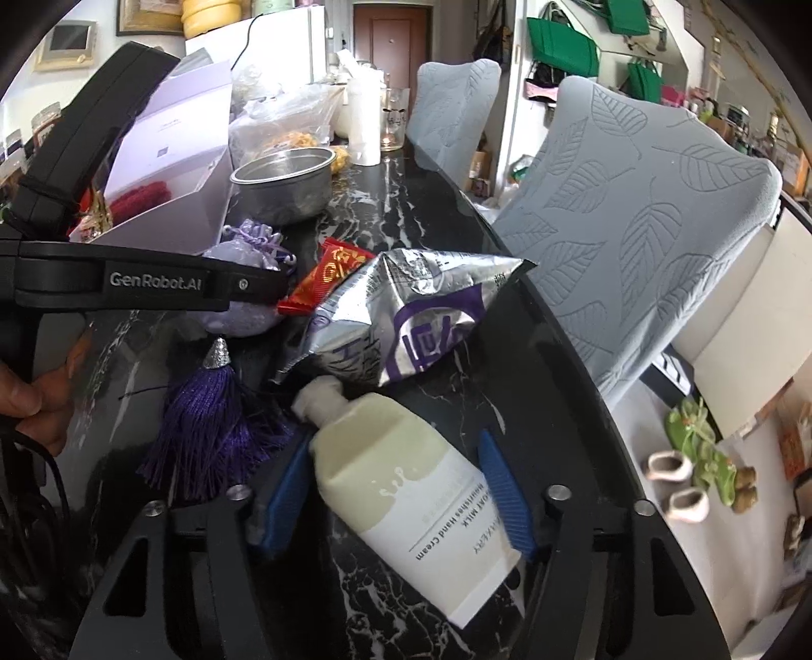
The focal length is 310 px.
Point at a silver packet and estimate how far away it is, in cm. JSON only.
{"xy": [407, 305], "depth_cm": 12.6}
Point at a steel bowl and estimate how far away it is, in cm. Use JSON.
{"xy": [285, 186], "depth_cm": 20.9}
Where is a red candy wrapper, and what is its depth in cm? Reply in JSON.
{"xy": [342, 257], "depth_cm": 15.7}
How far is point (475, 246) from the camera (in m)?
0.232
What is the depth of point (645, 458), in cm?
80.1
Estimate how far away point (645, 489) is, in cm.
72.7
